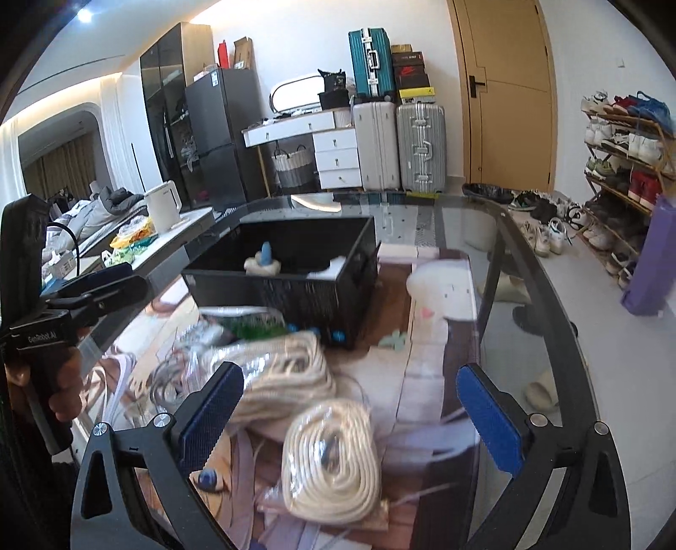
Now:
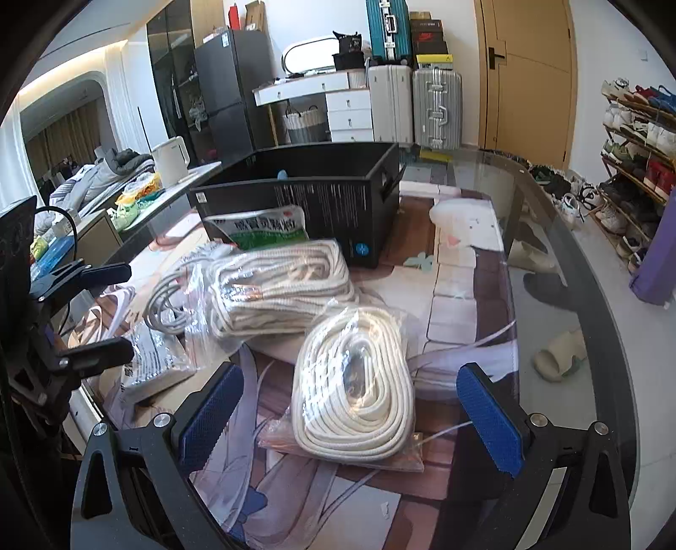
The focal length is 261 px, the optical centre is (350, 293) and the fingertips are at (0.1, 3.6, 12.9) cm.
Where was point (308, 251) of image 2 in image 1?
[289, 345]
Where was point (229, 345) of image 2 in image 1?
[227, 428]
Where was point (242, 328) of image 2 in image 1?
[237, 415]
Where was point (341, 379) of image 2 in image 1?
[320, 461]
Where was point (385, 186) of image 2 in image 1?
[360, 268]
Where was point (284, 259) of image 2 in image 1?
[268, 353]
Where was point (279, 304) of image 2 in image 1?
[267, 397]
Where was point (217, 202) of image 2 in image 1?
[205, 287]
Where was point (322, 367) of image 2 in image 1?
[304, 451]
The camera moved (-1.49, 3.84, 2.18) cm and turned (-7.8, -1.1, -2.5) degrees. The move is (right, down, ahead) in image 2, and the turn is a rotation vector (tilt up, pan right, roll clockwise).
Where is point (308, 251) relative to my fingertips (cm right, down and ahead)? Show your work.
In image 1: (289, 345)
Lens distortion: small
With the camera's turn undone = (289, 345) rotated by (7.8, 1.1, 2.5) degrees = (294, 306)
Disparity in y = 306 - 251 = 55 px
Pixels from centre = 306 - 293 = 13 px
Depth = (focal length × move down - pixels from centre × move ahead) / disparity = (261 × 3.84 - 13 × 2.18) / 55 = (1002.24 - 28.34) / 55 = 973.9 / 55 = 17.7 cm
Right of the camera = (x - centre x) × depth / focal length = (308 - 350) × 17.7 / 261 = -2.8 cm
Down from the camera = (y - centre y) × depth / focal length = (251 - 293) × 17.7 / 261 = -2.8 cm
Offset = (right, down, depth) - fingertips = (-2.8, -2.8, 17.7) - (0.1, 3.6, 12.9) = (-2.9, -6.4, 4.8) cm
Would closing now pinch that exact spot? no
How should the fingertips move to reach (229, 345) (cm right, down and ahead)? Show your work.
In image 1: (227, 428)
Lens distortion: too large to triangulate
Depth by eye ≈ 13.6 cm
Right of the camera ≈ -7.0 cm
Down from the camera ≈ 3.0 cm
Offset = (right, down, depth) - fingertips = (-7.0, 3.0, 13.6) - (0.1, 3.6, 12.9) = (-7.1, -0.6, 0.7) cm
Would closing now pinch that exact spot? no
